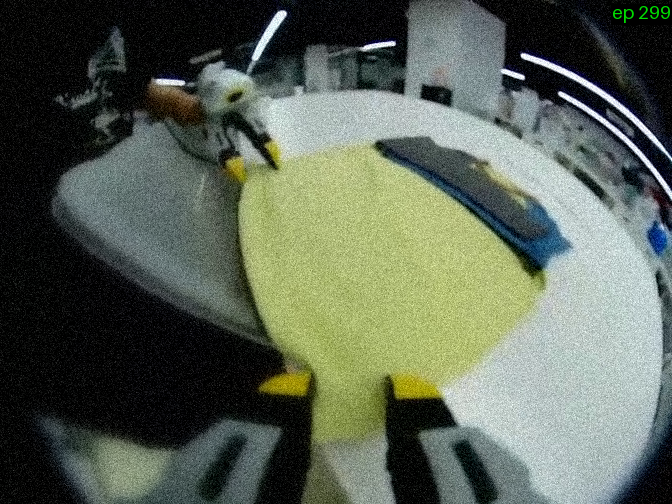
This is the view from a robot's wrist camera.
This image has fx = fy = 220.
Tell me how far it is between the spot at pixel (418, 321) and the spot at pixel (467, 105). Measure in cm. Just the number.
301.8
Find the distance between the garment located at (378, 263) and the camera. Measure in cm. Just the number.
18.1
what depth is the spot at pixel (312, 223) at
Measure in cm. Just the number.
21.6
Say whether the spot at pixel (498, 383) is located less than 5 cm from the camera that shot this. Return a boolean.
false
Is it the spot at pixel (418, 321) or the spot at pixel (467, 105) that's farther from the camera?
spot at pixel (467, 105)
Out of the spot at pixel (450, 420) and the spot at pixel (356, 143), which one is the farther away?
spot at pixel (356, 143)
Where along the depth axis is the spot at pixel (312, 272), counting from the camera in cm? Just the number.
17.6
